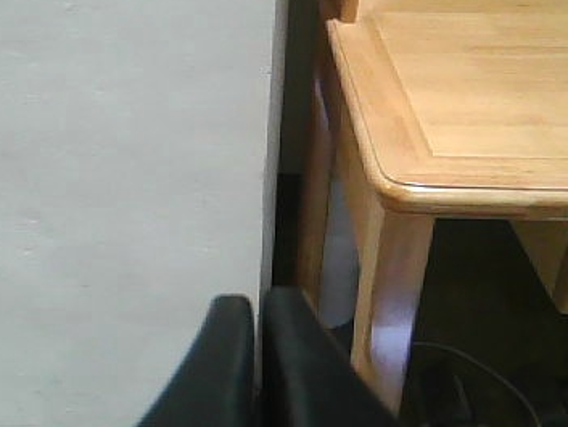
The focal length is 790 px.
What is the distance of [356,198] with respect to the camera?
25.02 inches

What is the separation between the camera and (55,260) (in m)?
0.913

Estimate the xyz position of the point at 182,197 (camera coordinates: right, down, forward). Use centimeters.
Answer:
(-11.2, -1.7, 87.5)

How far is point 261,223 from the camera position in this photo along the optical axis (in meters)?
0.901

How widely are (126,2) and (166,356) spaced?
0.470 meters

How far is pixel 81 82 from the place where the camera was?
2.576ft

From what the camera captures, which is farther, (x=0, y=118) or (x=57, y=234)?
(x=57, y=234)

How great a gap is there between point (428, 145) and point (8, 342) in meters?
0.633

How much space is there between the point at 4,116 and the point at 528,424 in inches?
39.15

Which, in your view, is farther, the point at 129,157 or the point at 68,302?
the point at 68,302

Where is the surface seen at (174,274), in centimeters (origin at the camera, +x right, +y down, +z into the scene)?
(-12.9, 7.3, 93.8)

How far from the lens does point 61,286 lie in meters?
0.935

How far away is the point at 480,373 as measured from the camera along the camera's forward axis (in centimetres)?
145.6

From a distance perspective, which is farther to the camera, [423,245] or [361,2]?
[361,2]

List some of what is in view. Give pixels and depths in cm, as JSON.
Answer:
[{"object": "white wall", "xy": [16, 118], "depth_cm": 80.4}]

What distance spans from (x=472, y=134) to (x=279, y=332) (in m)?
0.519

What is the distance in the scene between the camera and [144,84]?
0.791 metres

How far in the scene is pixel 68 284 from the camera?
36.83 inches
